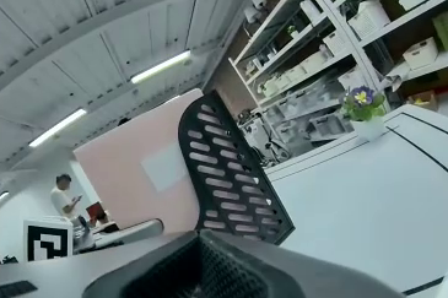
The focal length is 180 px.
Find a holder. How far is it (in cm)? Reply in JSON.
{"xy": [230, 174], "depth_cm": 30.5}
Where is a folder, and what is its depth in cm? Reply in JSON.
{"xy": [139, 174], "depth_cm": 27.4}
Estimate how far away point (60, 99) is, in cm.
289.0
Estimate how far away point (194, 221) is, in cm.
28.1
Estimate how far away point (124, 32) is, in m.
2.411
